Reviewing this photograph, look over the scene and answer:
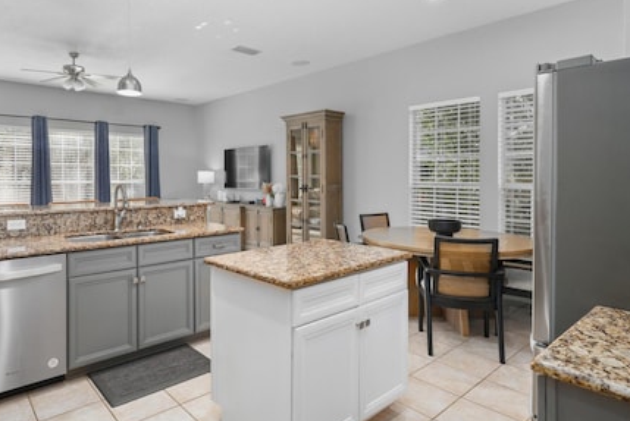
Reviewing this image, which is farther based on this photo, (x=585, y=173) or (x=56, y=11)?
(x=56, y=11)

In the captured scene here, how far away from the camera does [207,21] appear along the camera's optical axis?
396 centimetres

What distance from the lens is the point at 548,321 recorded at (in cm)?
147

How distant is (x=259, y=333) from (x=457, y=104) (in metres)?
3.77

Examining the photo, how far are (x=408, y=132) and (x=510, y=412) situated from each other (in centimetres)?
334

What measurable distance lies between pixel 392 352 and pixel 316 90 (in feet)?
15.4

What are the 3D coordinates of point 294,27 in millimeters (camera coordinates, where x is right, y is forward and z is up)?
(-237, 4244, 1971)

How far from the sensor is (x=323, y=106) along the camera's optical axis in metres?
6.09

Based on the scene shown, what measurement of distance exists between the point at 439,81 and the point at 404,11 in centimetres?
110

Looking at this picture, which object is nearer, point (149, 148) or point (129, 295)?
point (129, 295)

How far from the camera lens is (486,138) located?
4457 millimetres

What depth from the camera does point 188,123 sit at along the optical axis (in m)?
8.47

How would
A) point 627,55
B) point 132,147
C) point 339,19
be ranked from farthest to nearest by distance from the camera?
point 132,147 → point 339,19 → point 627,55

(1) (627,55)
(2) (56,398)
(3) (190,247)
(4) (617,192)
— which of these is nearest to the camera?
(4) (617,192)

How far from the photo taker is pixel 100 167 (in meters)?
7.07

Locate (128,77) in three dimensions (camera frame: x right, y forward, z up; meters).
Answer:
(-1.73, 3.52, 1.23)

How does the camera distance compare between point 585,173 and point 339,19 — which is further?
point 339,19

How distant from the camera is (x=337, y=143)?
5.71 metres

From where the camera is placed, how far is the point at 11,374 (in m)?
2.30

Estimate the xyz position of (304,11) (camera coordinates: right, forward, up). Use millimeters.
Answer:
(-114, 3832, 1936)

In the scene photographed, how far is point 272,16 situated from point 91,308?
10.2ft

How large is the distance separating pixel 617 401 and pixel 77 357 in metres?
2.79

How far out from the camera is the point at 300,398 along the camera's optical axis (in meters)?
1.78
